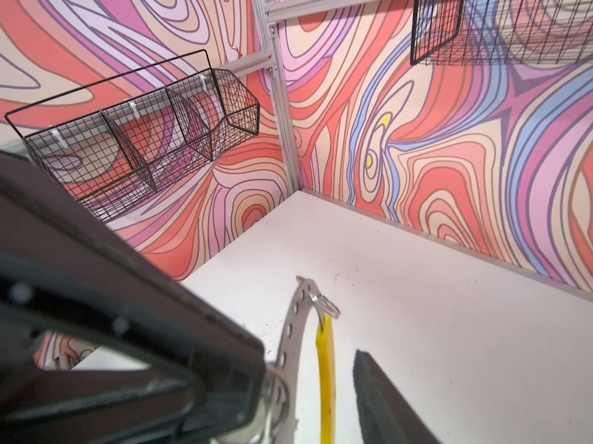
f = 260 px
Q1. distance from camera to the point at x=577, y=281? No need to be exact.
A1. About 48 centimeters from the camera.

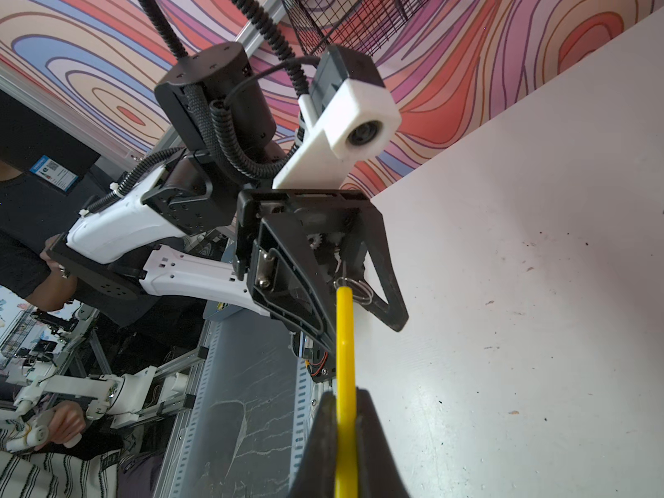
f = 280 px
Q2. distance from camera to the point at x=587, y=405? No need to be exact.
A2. About 27 centimeters from the camera.

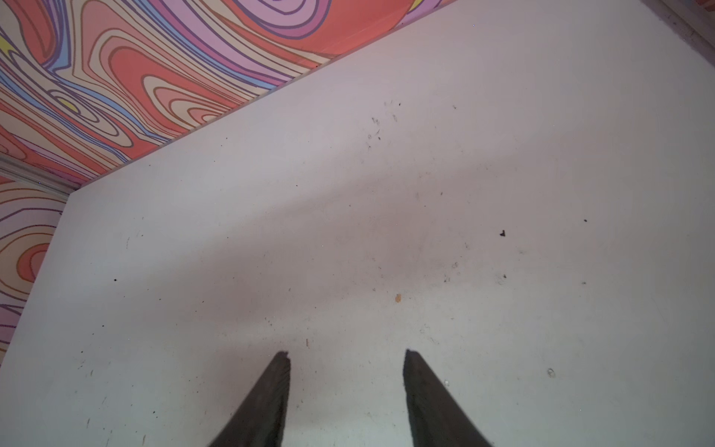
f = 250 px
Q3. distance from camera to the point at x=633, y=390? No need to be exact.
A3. About 18 centimeters from the camera.

